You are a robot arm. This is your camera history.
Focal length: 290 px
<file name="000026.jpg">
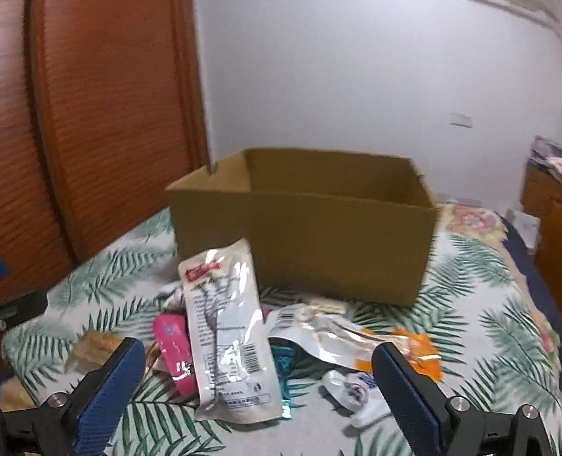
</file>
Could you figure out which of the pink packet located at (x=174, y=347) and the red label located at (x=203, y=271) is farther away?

red label

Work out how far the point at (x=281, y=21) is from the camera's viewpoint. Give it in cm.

172.0

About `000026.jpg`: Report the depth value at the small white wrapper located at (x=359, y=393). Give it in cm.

18.8

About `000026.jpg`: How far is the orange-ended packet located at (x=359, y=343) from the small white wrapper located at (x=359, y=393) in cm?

4.6

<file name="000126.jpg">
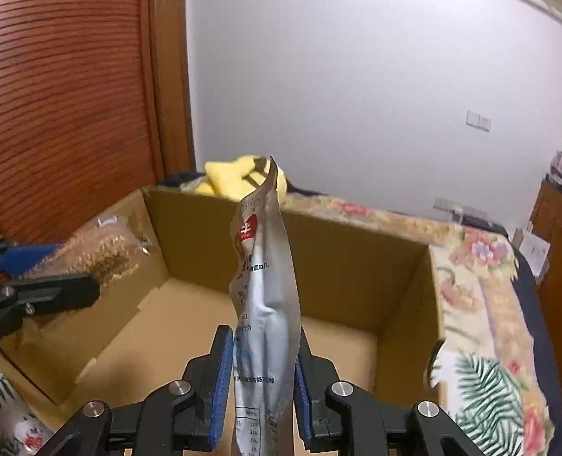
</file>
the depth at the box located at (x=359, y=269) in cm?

25.9

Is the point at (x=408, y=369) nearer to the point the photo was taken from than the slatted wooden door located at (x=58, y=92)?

Yes

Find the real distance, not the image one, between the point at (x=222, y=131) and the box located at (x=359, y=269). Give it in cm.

200.6

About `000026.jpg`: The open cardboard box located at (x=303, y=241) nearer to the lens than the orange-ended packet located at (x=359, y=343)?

No

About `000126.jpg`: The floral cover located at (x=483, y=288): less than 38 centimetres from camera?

No

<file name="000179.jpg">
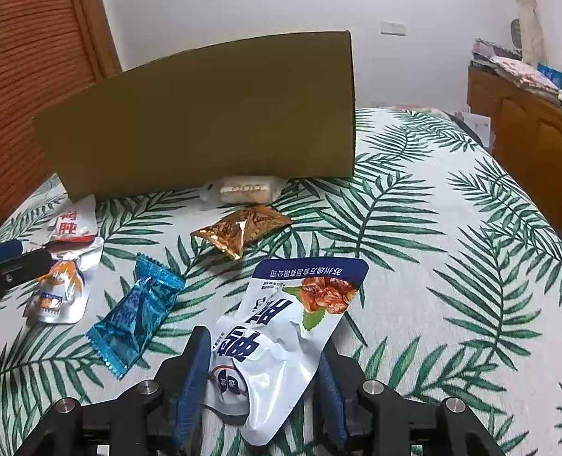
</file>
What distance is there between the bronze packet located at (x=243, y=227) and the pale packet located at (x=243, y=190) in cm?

5.5

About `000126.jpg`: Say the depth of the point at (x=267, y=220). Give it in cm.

11.7

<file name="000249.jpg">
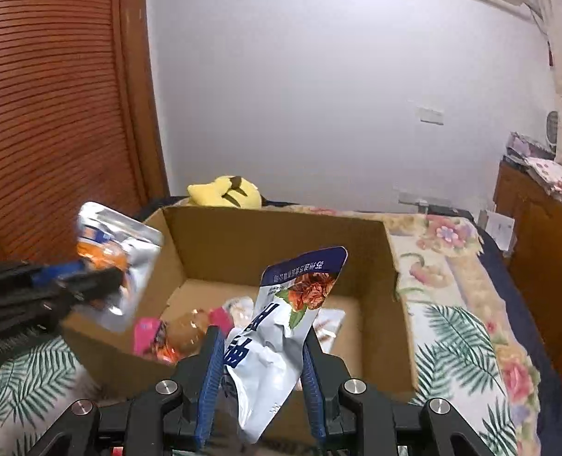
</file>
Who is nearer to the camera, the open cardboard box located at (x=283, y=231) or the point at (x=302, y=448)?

point at (x=302, y=448)

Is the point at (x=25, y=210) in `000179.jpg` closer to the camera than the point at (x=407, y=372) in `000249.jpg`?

No

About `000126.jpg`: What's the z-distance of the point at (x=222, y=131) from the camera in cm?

203.9

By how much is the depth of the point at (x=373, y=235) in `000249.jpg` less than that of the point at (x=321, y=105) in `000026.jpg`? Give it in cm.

160.3

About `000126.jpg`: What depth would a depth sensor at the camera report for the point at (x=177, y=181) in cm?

115.1

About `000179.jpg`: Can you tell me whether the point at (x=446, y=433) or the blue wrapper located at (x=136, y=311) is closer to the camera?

point at (x=446, y=433)

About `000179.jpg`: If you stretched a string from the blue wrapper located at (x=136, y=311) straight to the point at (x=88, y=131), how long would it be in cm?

18.9

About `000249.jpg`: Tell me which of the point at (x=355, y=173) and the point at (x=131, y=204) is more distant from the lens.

point at (x=355, y=173)

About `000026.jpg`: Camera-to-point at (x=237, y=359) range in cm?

20.3

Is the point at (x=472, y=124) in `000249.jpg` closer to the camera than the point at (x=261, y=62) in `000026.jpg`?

Yes

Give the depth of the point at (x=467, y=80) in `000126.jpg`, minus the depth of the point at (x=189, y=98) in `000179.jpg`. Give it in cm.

108.6

